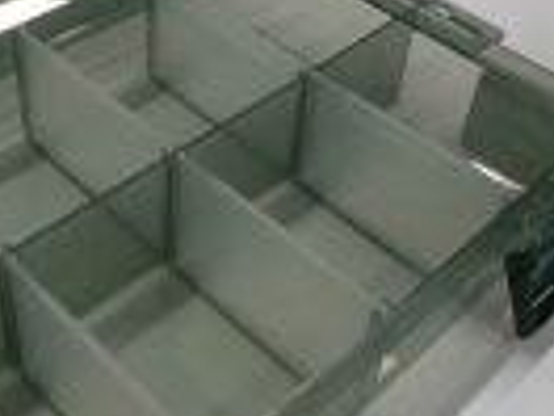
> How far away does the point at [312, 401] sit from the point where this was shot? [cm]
17.8cm.
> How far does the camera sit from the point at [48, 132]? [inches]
10.1in.
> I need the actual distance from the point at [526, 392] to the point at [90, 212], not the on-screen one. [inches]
4.5in.
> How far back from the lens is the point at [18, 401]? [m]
0.211m.
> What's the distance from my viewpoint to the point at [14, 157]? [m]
0.262m.
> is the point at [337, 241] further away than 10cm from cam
Yes.
